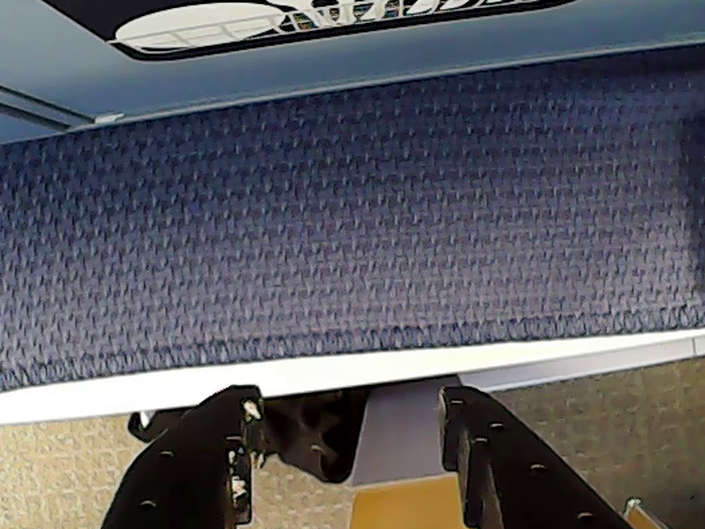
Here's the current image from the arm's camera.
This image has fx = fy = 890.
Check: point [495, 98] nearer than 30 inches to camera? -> Yes
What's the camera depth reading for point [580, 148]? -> 12.7 inches
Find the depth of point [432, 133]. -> 12.7 inches
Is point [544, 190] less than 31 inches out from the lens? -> Yes
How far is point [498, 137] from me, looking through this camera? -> 12.7 inches
